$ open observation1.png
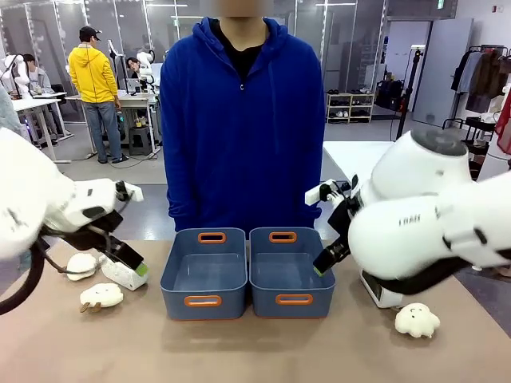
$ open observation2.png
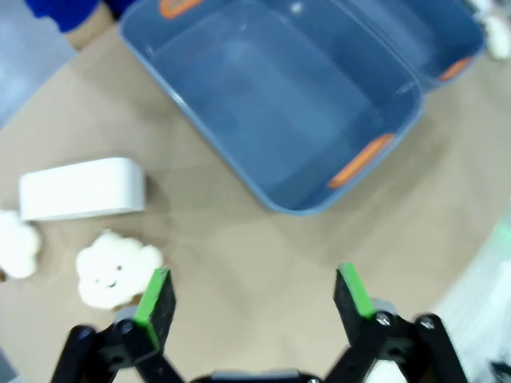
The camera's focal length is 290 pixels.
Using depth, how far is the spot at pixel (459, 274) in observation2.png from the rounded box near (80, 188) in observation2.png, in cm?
47.7 cm
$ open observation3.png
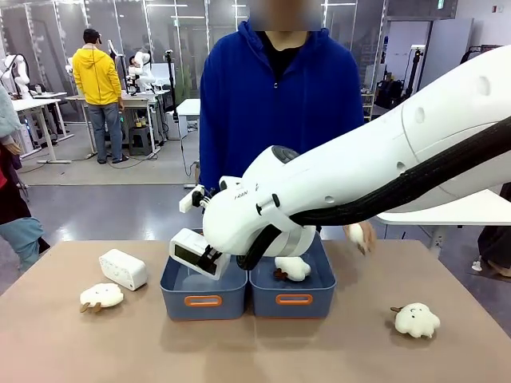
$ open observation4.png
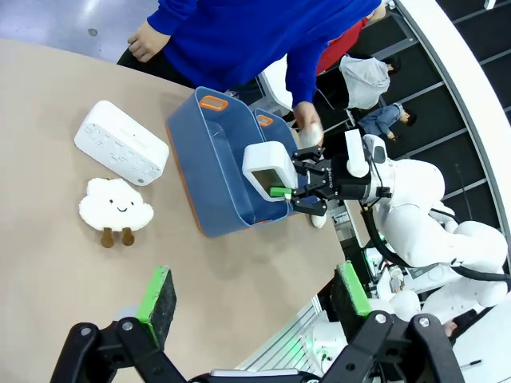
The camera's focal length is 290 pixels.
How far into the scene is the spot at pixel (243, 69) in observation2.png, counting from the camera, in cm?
33.3 cm
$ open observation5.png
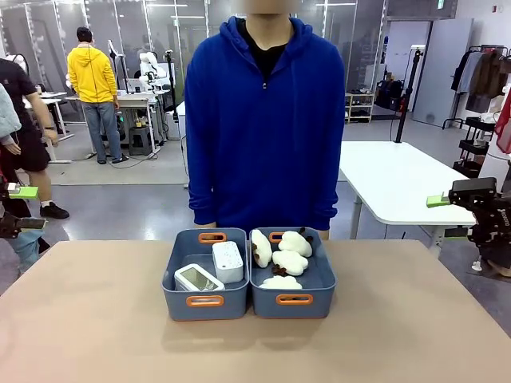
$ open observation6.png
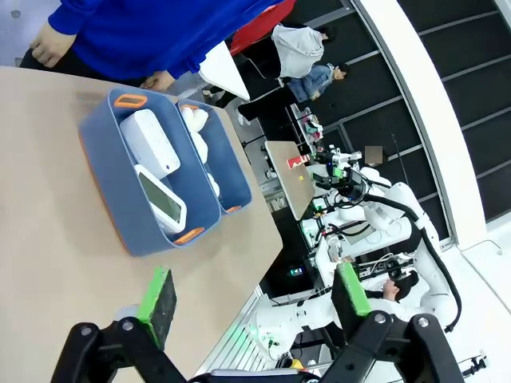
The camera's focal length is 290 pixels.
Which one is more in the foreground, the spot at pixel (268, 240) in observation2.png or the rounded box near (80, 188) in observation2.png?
the rounded box near (80, 188) in observation2.png
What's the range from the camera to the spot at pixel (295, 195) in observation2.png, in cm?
31.9 cm
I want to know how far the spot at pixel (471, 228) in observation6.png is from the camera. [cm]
361.1 cm
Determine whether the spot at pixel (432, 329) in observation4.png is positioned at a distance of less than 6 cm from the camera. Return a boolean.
false
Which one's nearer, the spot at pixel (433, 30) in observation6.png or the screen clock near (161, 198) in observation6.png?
the screen clock near (161, 198) in observation6.png
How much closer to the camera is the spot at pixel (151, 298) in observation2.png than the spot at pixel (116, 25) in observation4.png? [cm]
155.1 cm
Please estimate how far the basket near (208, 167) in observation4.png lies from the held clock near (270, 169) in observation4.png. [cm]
10.5 cm
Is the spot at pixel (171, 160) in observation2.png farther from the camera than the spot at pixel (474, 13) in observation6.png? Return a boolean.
false
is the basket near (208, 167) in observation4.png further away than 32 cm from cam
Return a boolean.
true
